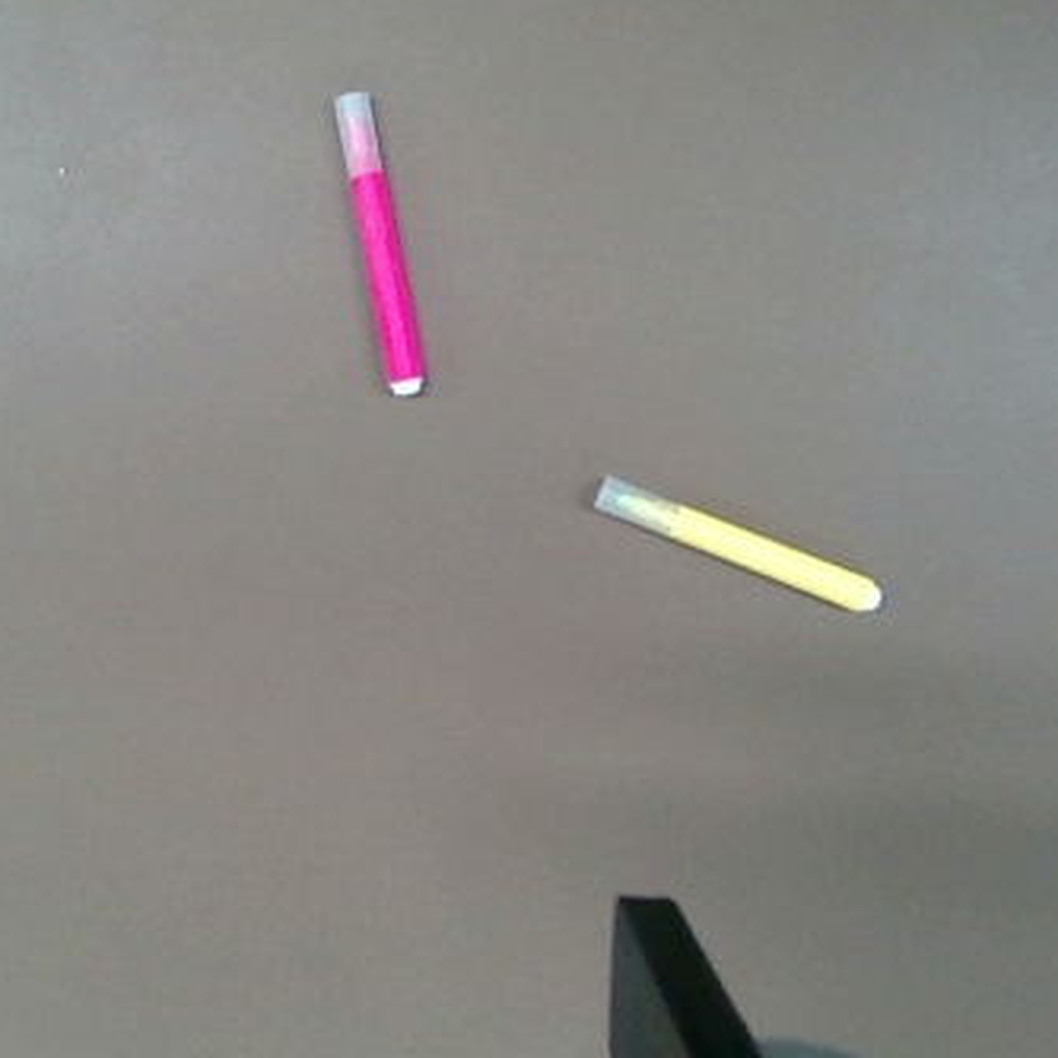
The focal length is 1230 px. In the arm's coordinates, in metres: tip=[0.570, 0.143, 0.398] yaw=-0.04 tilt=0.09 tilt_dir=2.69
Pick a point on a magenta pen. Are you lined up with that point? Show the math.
Magenta pen: at (357, 115)
Where the gripper would land: (391, 539)
Error right in the image ≈ -0.014 m
Error up in the image ≈ 0.189 m
Image right, in the arm's axes = (cos(yaw), sin(yaw)) = (cos(-0.04), sin(-0.04)) = (0.999, -0.040)
Image up, in the arm's axes = (-sin(yaw), cos(yaw)) = (0.040, 0.999)
Move = error right · image right + error up · image up = -0.014 · (0.999, -0.040) + 0.189 · (0.040, 0.999) = (-0.006, 0.189) m
New position = tip + move = (0.570, 0.143) + (-0.006, 0.189) = (0.564, 0.332) m
Distance to move = √((-0.006)² + 0.189²) = 0.189 m
Lined up (within 0.02 m)? 0.189 ≥ 0.02, so no
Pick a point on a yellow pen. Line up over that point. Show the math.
Yellow pen: at (627, 503)
Where the gripper would land: (391, 539)
Error right in the image ≈ 0.105 m
Error up in the image ≈ 0.017 m
Image right, in the arm's axes = (cos(yaw), sin(yaw)) = (cos(-0.04), sin(-0.04)) = (0.999, -0.040)
Image up, in the arm's axes = (-sin(yaw), cos(yaw)) = (0.040, 0.999)
Move = error right · image right + error up · image up = 0.105 · (0.999, -0.040) + 0.017 · (0.040, 0.999) = (0.106, 0.013) m
New position = tip + move = (0.570, 0.143) + (0.106, 0.013) = (0.676, 0.156) m
Distance to move = √(0.106² + 0.013²) = 0.107 m
Lined up before the move (within 0.02 m)? 0.107 ≥ 0.02, so no
